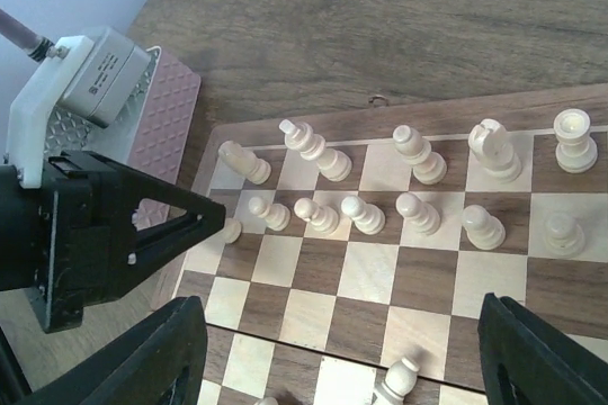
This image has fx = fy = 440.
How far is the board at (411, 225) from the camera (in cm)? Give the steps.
True size ≈ 14.5 cm
Endpoints: (403, 106), (423, 376)
Size in the image = √((423 - 403)² + (376 - 106)²) = 271 px
Depth = focal length · true size / size in the image = 440 · 14.5 / 271 = 23.5 cm
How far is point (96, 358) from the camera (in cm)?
6.5
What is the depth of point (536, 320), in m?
0.078
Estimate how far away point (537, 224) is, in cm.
19.4
